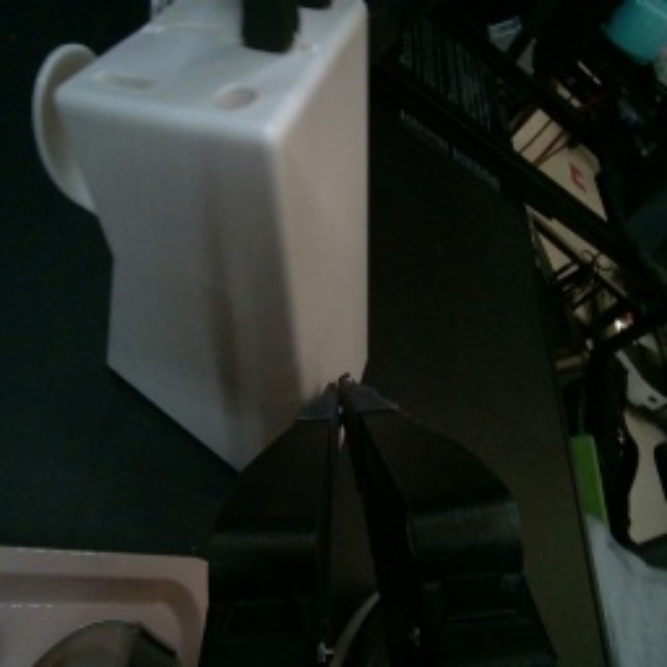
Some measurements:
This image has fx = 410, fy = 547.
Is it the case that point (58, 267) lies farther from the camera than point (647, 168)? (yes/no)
No
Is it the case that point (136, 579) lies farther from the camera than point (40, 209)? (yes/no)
No
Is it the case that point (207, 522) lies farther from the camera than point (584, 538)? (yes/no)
No
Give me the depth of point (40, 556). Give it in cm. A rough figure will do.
14
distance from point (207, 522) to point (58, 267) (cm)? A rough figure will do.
11
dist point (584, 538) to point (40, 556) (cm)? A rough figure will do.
32
